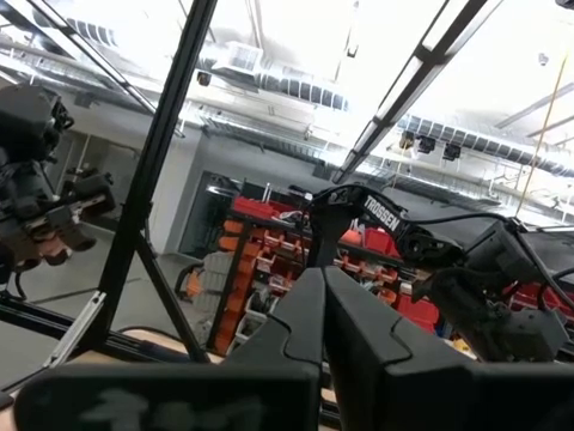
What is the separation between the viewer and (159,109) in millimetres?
712

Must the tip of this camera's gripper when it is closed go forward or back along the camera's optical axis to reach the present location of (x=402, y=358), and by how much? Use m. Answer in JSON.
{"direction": "back", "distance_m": 0.051}

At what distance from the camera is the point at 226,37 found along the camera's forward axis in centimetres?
385.9

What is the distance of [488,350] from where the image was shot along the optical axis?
45.1cm

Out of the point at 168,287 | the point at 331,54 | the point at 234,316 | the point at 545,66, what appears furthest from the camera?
the point at 331,54

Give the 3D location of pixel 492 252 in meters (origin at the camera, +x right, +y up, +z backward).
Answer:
(0.237, -0.042, -0.446)

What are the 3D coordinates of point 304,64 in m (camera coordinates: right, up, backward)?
(0.175, 1.539, -3.924)

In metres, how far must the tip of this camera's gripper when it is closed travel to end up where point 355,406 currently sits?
0.040

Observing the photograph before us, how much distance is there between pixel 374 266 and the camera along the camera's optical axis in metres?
2.162

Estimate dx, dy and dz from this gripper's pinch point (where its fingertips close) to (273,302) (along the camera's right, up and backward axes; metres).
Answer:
(-0.090, -0.482, -2.123)

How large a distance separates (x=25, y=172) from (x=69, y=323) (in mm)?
395

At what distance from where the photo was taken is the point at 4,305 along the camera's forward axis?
0.722 m

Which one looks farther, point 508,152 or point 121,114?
point 121,114

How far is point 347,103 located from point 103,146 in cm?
319.8

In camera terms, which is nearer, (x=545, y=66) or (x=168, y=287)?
(x=168, y=287)

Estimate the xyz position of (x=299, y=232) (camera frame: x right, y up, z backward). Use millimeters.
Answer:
(72, -100, -2236)

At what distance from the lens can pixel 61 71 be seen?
15.690 ft

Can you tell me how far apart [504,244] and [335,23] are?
328.1 centimetres

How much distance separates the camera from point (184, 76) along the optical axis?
2.350ft

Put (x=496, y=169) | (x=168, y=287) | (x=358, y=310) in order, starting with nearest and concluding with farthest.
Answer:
(x=358, y=310) < (x=168, y=287) < (x=496, y=169)

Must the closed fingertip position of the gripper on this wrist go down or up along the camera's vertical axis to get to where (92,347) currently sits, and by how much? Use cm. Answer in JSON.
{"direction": "down", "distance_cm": 22.1}

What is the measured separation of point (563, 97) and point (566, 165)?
0.823 m

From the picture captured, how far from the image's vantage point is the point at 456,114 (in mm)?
4018

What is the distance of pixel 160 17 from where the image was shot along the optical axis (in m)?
3.680

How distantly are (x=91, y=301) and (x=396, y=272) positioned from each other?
1.760 meters

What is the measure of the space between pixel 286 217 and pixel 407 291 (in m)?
0.863
